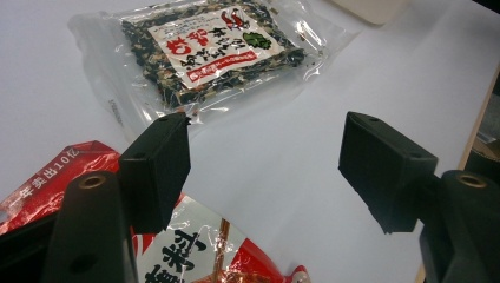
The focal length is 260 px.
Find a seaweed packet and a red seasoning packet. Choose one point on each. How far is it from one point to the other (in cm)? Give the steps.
Seaweed packet: at (181, 54), depth: about 26.4 cm
Red seasoning packet: at (201, 251), depth: about 17.7 cm
Gap across the image: about 17.0 cm
Depth gap = 26.4 - 17.7 = 8.7 cm
Distance = sqrt(gap across the image^2 + depth gap^2) = sqrt(17.0^2 + 8.7^2) = 19.1 cm
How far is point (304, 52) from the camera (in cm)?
29.2
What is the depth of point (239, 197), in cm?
21.1
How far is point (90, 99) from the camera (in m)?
0.239
